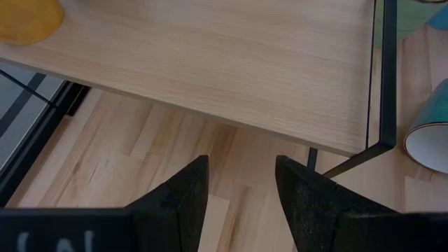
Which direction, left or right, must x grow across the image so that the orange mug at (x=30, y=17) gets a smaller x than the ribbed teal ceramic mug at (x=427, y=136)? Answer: right
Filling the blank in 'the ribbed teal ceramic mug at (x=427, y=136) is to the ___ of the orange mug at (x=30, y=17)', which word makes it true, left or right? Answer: right
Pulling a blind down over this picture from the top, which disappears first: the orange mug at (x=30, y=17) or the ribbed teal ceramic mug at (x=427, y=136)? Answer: the orange mug
